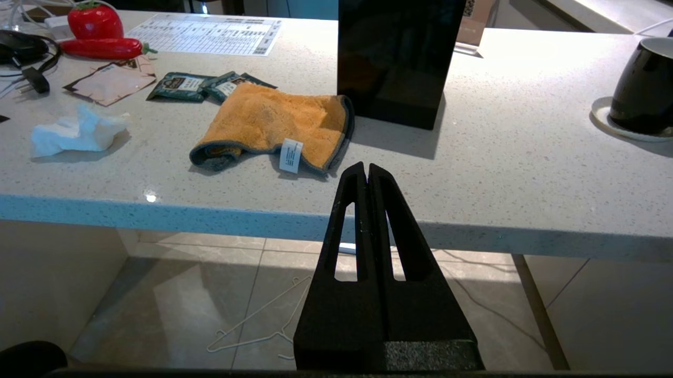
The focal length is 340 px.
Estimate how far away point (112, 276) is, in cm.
117.8
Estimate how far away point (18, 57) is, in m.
0.533
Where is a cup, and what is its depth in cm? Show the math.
Location: (644, 87)
Edges: (640, 41), (640, 133)
Span in pixels = 133 - 41 = 92 px
Actual span ≈ 11.4 cm
Depth = focal length · actual span / span in pixels = 340 · 11.4 / 92 = 42.1 cm
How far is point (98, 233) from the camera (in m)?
1.093
